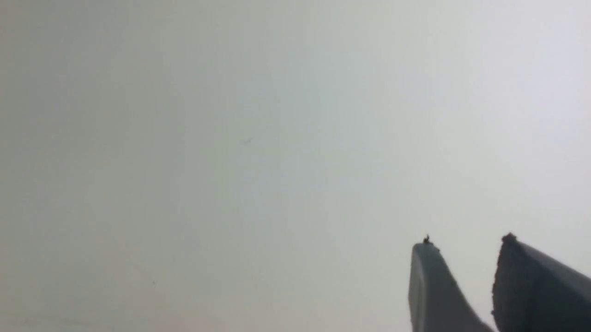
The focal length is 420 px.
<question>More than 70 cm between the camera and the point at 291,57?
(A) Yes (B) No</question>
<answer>(B) No</answer>
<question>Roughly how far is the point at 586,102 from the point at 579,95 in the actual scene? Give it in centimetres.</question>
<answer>1.1 cm</answer>
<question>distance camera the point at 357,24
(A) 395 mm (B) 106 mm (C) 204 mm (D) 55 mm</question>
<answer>(A) 395 mm</answer>
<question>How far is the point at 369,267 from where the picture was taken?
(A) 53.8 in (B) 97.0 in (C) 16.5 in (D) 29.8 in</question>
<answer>(C) 16.5 in</answer>
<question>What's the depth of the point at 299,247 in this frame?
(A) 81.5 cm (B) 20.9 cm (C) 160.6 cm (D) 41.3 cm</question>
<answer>(D) 41.3 cm</answer>
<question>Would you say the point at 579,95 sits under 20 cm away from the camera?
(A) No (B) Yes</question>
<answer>(A) No</answer>
